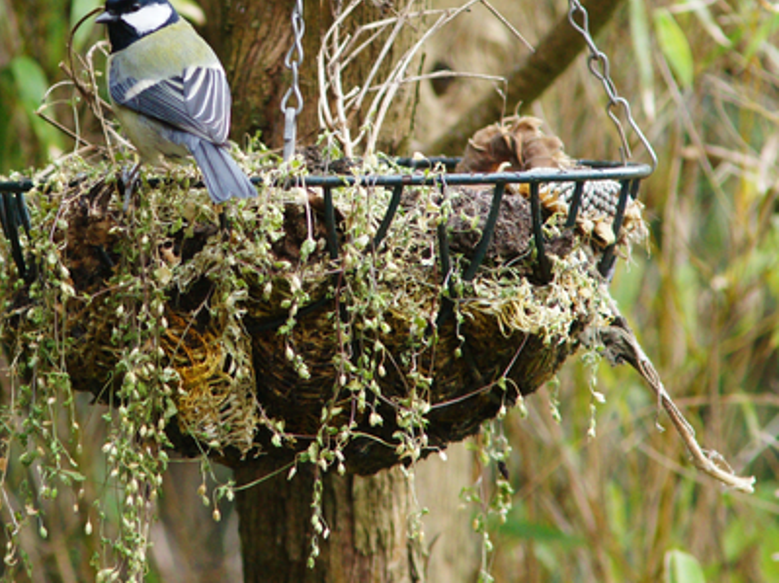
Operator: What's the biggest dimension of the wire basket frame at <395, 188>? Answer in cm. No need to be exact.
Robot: 31 centimetres
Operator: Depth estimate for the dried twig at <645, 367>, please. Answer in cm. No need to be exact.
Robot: 71 centimetres
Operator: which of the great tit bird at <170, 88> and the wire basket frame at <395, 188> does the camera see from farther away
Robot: The great tit bird
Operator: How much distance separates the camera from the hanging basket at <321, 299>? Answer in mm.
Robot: 635 millimetres
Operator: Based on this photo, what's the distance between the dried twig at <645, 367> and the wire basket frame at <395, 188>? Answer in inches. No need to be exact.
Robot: 7 inches
